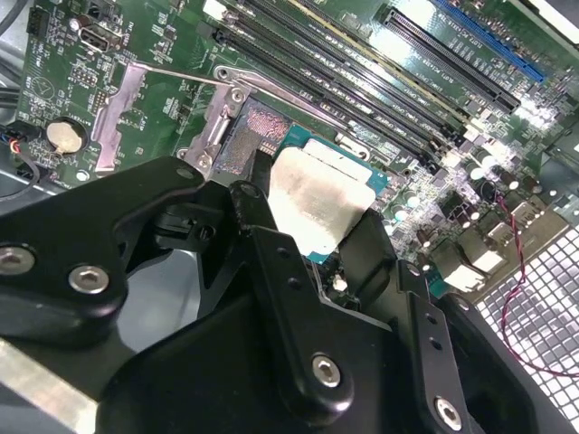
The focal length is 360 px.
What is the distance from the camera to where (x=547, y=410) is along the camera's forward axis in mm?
85

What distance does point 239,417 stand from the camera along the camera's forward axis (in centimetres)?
5.8

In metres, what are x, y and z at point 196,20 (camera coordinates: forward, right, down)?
(0.181, -0.047, -0.099)

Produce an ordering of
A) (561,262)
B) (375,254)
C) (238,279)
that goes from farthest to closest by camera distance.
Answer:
(561,262) > (375,254) > (238,279)

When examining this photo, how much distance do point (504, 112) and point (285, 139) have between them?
0.452ft

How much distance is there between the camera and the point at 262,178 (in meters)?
0.130

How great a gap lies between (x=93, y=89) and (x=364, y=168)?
0.161m

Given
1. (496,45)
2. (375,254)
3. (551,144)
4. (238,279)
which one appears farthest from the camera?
(551,144)

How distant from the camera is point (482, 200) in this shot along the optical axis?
0.766 ft

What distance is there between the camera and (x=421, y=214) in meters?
0.245

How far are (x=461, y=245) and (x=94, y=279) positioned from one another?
0.789 feet

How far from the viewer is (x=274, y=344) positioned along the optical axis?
68 mm

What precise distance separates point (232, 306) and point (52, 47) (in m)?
0.192

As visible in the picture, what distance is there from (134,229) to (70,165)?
0.581 feet

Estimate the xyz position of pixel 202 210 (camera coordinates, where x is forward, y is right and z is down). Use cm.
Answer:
(10.4, -2.5, -0.1)

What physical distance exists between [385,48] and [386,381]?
167 millimetres

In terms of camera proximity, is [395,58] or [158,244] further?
[395,58]

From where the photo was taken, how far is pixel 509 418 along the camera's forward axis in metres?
0.085

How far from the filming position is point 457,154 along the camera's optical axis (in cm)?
20.3

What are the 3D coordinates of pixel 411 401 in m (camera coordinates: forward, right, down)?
(0.070, 0.024, 0.037)

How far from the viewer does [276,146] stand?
21.6cm

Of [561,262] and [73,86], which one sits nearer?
[73,86]

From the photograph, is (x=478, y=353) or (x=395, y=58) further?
(x=395, y=58)
